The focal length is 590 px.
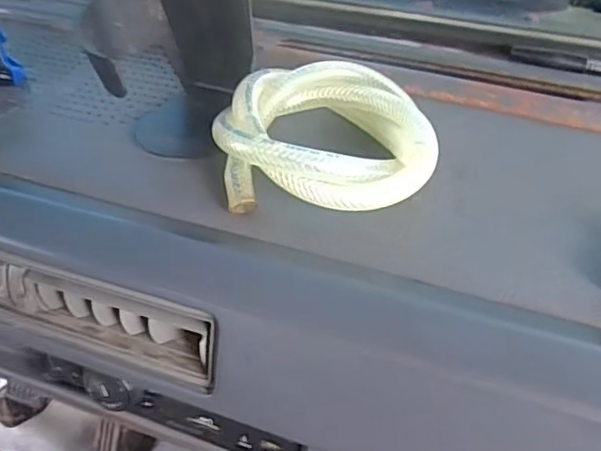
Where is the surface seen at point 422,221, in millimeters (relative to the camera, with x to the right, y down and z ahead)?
(57, -2, 277)

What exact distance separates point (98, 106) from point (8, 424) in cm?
78.9

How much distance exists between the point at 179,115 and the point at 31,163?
8.5 centimetres

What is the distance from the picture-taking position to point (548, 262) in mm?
256

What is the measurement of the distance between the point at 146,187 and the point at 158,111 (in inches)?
2.85

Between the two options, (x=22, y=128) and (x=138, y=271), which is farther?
(x=22, y=128)

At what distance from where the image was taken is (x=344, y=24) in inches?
16.58

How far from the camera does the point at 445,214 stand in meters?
0.278

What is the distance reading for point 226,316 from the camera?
0.245 m

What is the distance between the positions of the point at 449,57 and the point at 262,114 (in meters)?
0.158

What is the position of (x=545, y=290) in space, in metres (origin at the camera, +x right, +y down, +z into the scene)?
(0.103, 0.027, 0.247)

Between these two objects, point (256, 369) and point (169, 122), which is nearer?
point (256, 369)

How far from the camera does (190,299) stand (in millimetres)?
251

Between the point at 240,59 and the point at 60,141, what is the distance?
0.112 metres

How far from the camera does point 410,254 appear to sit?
264 millimetres

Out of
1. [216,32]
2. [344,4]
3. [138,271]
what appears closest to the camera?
[138,271]

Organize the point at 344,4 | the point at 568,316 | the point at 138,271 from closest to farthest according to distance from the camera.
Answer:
the point at 568,316 < the point at 138,271 < the point at 344,4

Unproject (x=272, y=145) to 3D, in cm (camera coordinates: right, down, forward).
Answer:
(-1.2, -3.5, 26.2)

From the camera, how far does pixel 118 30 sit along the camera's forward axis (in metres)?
0.319

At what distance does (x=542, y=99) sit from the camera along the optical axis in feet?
1.106

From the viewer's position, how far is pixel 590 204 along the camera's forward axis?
278mm

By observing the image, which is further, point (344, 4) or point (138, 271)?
point (344, 4)

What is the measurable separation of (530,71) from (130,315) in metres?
0.272
